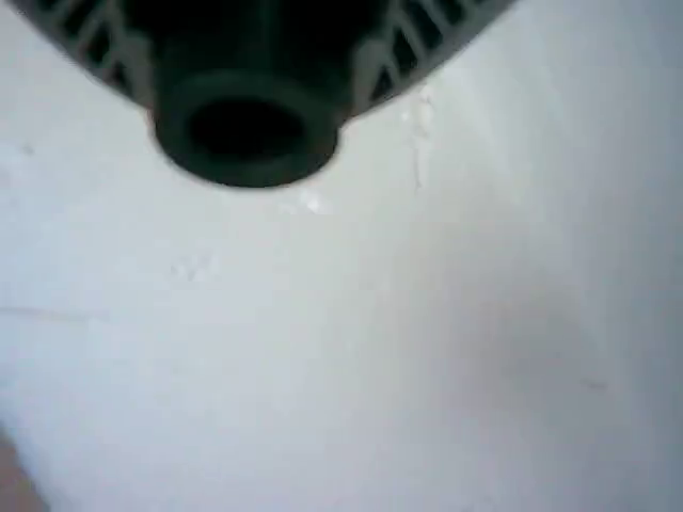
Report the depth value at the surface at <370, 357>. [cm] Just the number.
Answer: 24.9
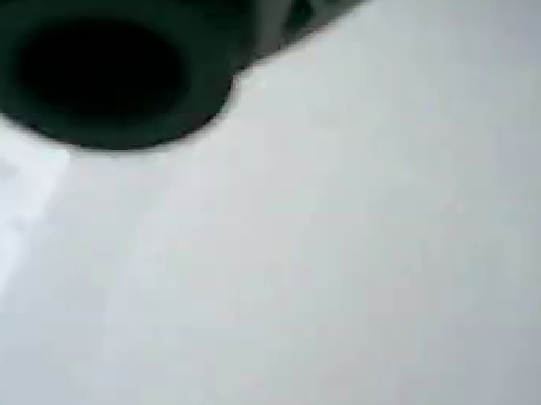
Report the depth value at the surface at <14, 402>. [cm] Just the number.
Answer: 23.6
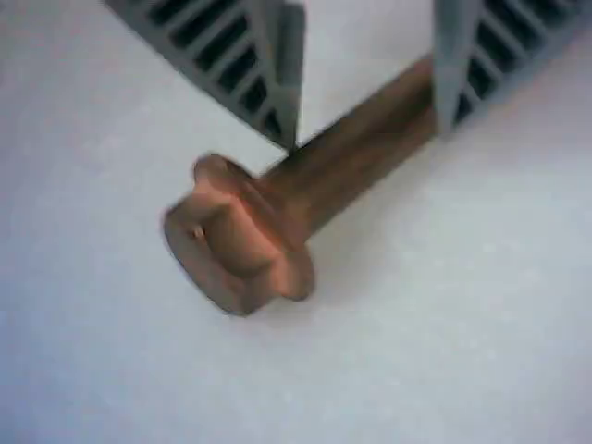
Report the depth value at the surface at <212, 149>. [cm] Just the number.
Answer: 13.9
